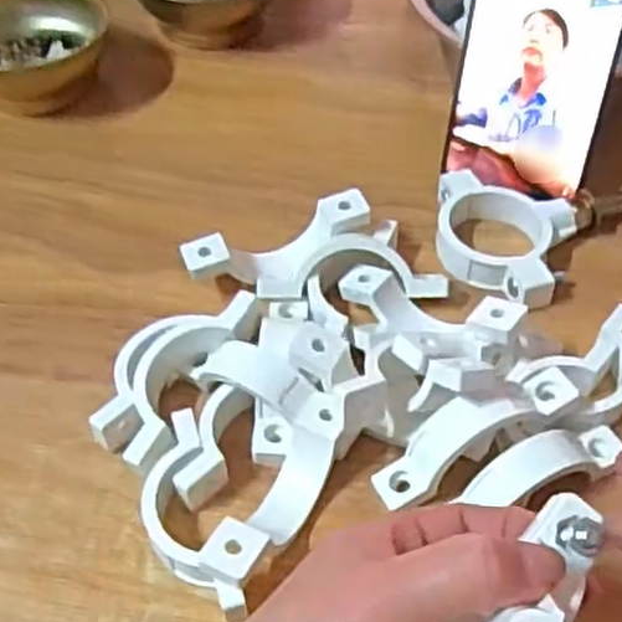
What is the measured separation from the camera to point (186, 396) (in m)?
0.379

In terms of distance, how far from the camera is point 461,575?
0.203 meters

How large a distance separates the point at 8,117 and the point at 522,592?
1.422 feet

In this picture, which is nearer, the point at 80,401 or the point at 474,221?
the point at 80,401

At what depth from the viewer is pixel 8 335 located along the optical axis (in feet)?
1.324

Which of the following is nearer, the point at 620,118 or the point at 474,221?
the point at 474,221

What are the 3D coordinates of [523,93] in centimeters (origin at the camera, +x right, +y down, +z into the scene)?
(10.8, -10.8, 44.0)

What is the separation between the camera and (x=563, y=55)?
42.8 centimetres

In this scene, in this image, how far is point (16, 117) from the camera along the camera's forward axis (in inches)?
20.82

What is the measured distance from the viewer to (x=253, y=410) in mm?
358

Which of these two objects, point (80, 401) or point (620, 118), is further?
point (620, 118)

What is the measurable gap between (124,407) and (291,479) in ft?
0.248

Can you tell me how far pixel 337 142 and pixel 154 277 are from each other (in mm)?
143

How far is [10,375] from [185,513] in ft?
0.365

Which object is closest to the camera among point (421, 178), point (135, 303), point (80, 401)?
point (80, 401)

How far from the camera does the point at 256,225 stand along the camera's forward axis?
451mm

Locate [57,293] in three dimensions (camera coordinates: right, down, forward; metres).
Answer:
(-0.121, -0.007, 0.421)

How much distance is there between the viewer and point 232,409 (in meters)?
0.357

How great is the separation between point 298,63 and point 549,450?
32.8 cm

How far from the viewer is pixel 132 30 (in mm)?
583

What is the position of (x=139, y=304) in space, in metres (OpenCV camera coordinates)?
(-0.081, -0.002, 0.416)

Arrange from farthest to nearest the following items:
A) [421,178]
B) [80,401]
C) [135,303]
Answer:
[421,178] → [135,303] → [80,401]

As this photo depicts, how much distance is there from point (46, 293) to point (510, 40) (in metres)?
0.258
